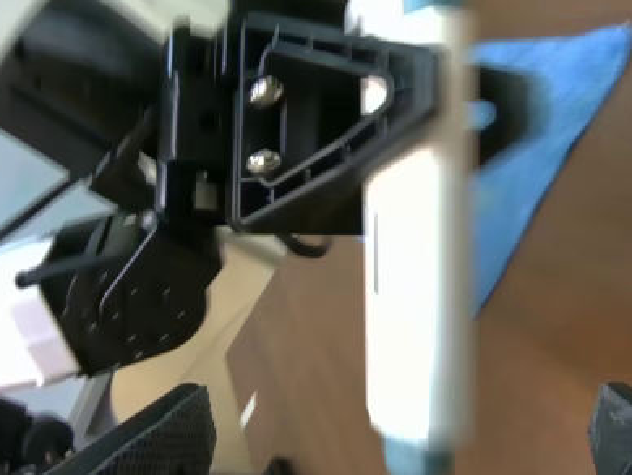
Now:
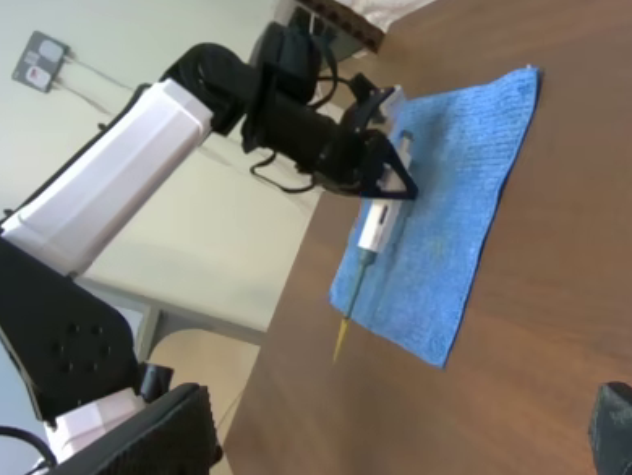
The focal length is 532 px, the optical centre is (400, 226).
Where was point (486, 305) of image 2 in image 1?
[532, 268]
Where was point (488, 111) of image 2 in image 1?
[568, 65]
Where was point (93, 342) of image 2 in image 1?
moved
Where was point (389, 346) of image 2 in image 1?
hidden
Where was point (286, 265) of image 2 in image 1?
hidden
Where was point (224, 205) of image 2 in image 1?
hidden
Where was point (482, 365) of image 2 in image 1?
[516, 327]
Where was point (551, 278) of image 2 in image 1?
[611, 252]
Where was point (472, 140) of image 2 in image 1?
[543, 94]
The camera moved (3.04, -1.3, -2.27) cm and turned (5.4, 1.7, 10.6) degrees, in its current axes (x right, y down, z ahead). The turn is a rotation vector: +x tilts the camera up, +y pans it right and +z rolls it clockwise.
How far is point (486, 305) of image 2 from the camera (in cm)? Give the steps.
In image 1: (532, 268)
Lens distortion: small
Corrected for the turn = (532, 268) rotated by (-5.4, -1.7, -10.6) degrees = (527, 294)
Parallax in x = 527 - 486 = 41 px
Pixels from centre = 527 - 400 = 127 px
Depth = (focal length * move right - pixels from centre * move ahead) / parallax = (532 * 3.04 - 127 * (-2.27)) / 41 = (1617.28 - (-288.29)) / 41 = 1905.57 / 41 = 46.5 cm
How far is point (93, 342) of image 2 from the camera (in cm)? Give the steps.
In image 1: it moved, so can't triangulate
Depth: about 36.7 cm
